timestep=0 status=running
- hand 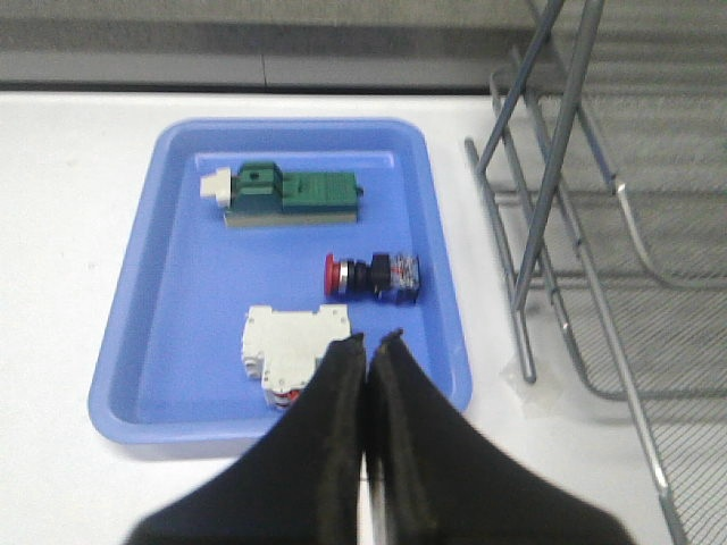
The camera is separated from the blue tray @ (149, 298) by 44.1 cm.
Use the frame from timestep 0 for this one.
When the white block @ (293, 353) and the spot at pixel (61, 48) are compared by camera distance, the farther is the spot at pixel (61, 48).
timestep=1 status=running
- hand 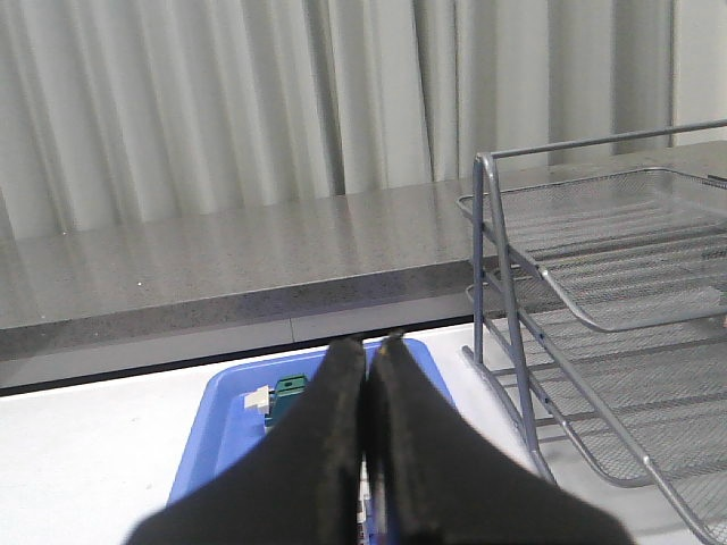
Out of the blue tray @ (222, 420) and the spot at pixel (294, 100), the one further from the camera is the spot at pixel (294, 100).
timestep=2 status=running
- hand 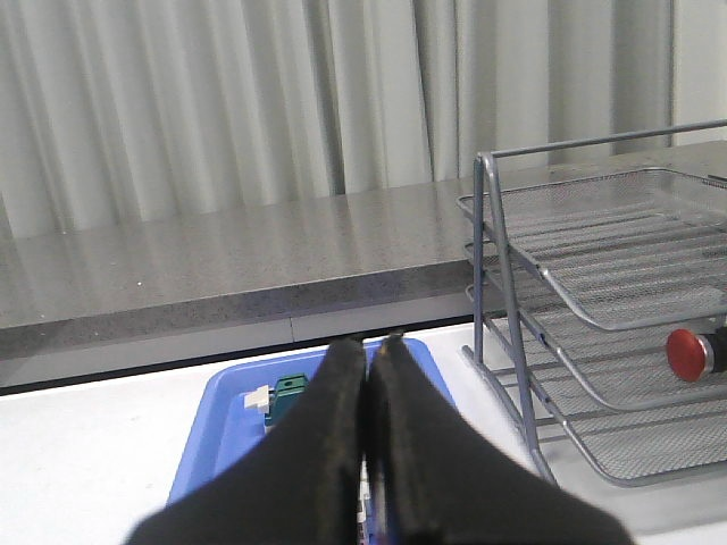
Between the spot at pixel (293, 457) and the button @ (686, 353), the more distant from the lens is the button @ (686, 353).
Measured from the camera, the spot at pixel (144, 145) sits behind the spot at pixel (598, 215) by 65.3 cm.
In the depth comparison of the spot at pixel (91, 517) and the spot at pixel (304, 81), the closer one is the spot at pixel (91, 517).
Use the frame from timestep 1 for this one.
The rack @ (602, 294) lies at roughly 45.5 cm from the camera.
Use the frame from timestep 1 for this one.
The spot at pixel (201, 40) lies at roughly 128.6 cm from the camera.
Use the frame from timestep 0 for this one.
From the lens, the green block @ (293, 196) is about 48.7 cm away.
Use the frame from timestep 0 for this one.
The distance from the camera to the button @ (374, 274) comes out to 44.3 cm.
